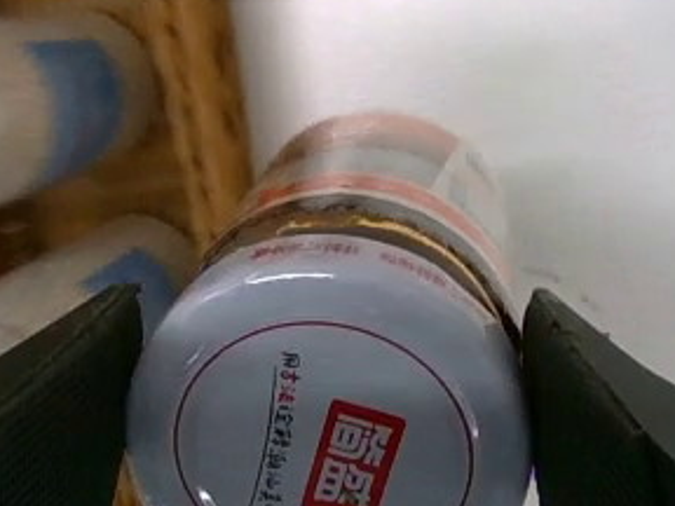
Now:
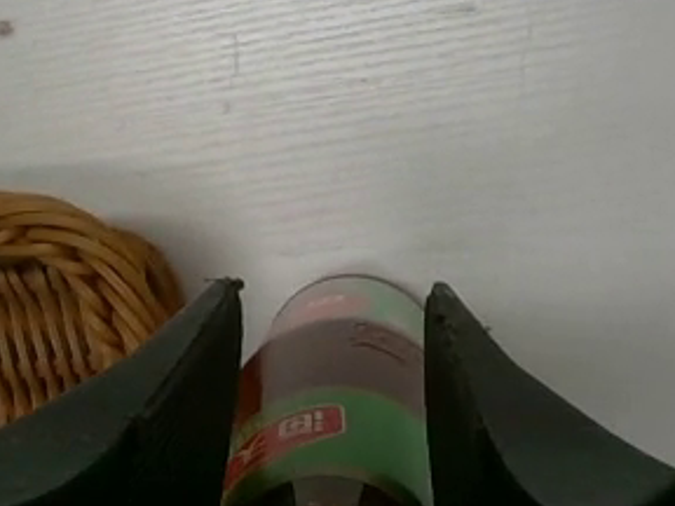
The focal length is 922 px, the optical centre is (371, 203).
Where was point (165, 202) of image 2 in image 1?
out of view
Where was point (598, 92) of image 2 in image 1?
out of view
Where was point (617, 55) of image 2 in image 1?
out of view
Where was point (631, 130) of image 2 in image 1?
out of view
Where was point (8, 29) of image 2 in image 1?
out of view
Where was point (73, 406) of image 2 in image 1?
on the gripper
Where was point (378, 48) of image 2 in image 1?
out of view
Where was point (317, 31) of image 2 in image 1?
out of view
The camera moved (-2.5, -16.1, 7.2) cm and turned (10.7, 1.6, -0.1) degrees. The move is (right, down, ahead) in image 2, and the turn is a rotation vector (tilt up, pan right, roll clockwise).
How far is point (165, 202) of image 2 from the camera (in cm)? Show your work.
In image 1: out of view, so can't triangulate
Depth ≈ 28.9 cm
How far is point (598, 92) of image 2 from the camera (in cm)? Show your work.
In image 1: out of view, so can't triangulate
Depth ≈ 27.6 cm
